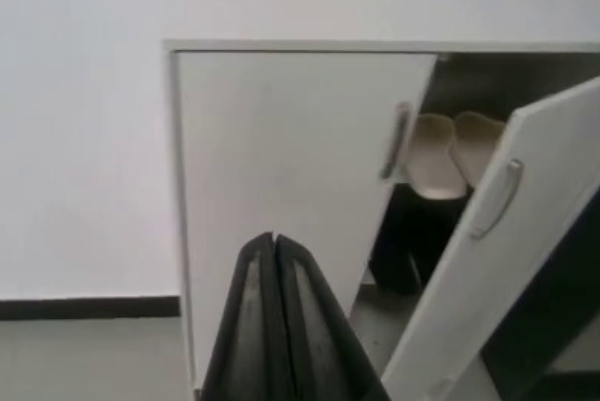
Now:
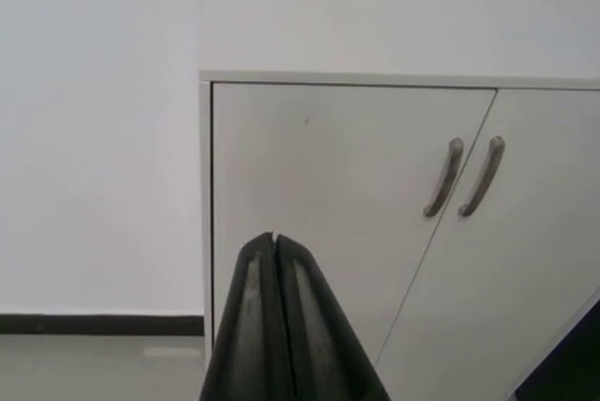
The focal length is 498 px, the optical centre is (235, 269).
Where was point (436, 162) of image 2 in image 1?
[387, 126]
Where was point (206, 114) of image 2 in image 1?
[171, 81]
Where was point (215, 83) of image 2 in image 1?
[179, 53]
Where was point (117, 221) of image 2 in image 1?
[94, 203]
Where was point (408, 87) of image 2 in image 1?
[357, 53]
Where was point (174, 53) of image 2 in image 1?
[143, 36]
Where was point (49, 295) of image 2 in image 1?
[29, 281]
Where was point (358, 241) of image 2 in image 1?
[321, 205]
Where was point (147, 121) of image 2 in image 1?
[120, 103]
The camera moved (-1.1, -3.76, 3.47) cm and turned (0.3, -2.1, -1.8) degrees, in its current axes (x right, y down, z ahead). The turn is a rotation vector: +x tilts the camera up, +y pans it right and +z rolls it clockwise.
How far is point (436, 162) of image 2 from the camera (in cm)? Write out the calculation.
Match in image 1: (387, 126)
Lens distortion: small
Without the rotation = (387, 126) rotated by (-0.3, 2.1, 1.8) degrees = (411, 132)
Parallax in y = 132 - 162 = -30 px
Pixels from centre = 132 - 269 = -137 px
Depth = (focal length * move down - pixels from centre * move ahead) / parallax = (498 * (-3.76) - (-137) * 3.47) / (-30) = (-1872.48 - (-475.39)) / (-30) = -1397.09 / (-30) = 46.6 cm
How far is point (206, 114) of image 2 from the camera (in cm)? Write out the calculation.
Match in image 1: (171, 81)
Lens distortion: small
Without the rotation = (171, 81) rotated by (-0.3, 2.1, 1.8) degrees = (195, 83)
Parallax in y = 83 - 114 = -31 px
Pixels from centre = 83 - 269 = -186 px
Depth = (focal length * move down - pixels from centre * move ahead) / parallax = (498 * (-3.76) - (-186) * 3.47) / (-31) = (-1872.48 - (-645.42)) / (-31) = -1227.06 / (-31) = 39.6 cm
